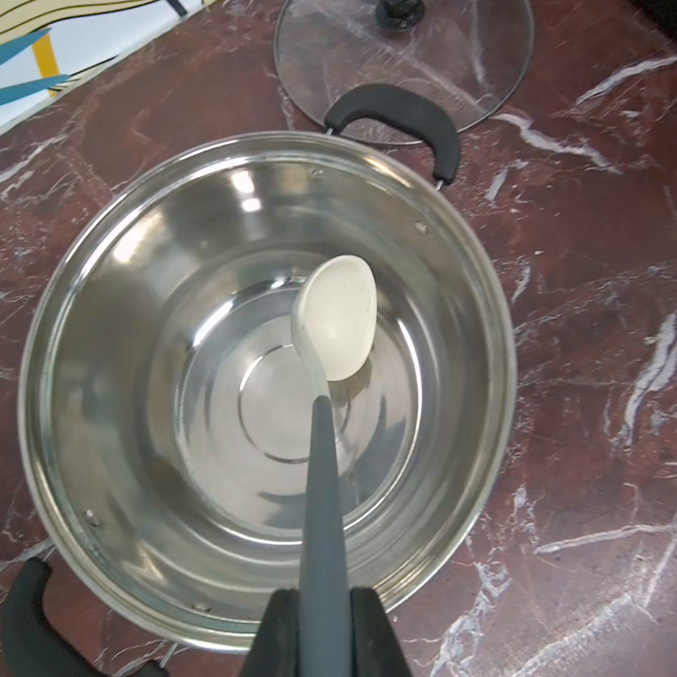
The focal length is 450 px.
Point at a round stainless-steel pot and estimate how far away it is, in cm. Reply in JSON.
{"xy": [99, 383], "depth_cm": 27.7}
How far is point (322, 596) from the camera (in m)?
0.084
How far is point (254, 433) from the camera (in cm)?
34.1
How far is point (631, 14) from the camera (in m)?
0.420
